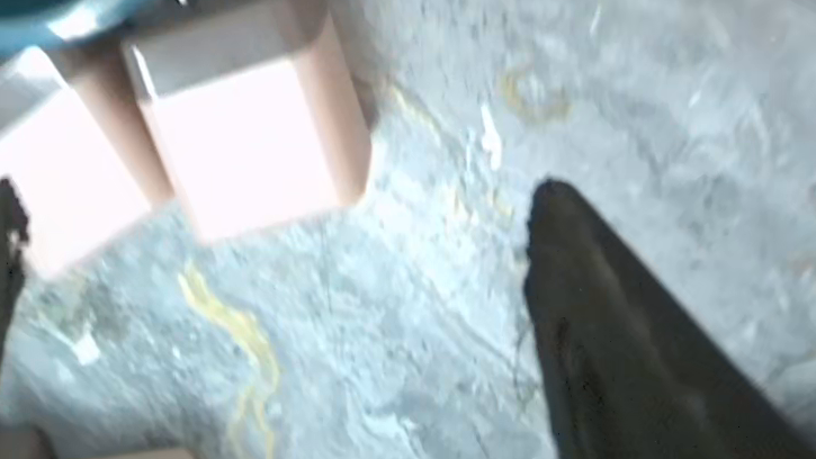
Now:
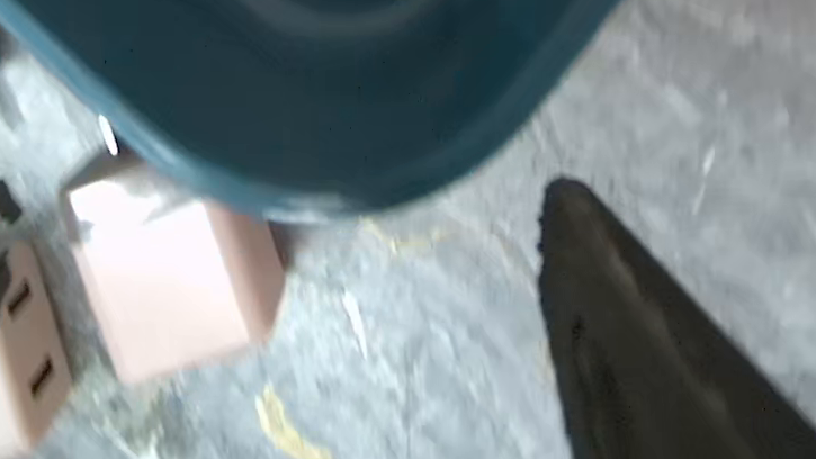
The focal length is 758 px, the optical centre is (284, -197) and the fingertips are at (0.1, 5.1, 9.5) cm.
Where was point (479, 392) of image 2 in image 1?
[392, 242]
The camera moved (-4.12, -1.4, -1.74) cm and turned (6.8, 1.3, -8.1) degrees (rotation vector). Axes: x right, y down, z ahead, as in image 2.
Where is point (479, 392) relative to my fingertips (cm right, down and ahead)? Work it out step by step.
Same point in image 1: (392, 242)
Lens distortion: small
Without the rotation = (392, 242) rotated by (-6.8, -1.3, 8.1) degrees = (308, 381)
Disparity in x = 308 - 479 = -171 px
Pixels from centre = 308 - 284 = 24 px
Depth = (focal length * move right - pixels from centre * move ahead) / disparity = (758 * (-4.12) - 24 * (-1.74)) / (-171) = (-3122.96 - (-41.76)) / (-171) = -3081.2 / (-171) = 18.0 cm
Right of the camera ~ 4.7 cm
Down from the camera ~ 13.1 cm
From the fingertips = (right, down, depth) - fingertips = (4.7, 13.1, 18.0) - (0.1, 5.1, 9.5) = (4.6, 8.0, 8.5) cm
Between the fingers? no
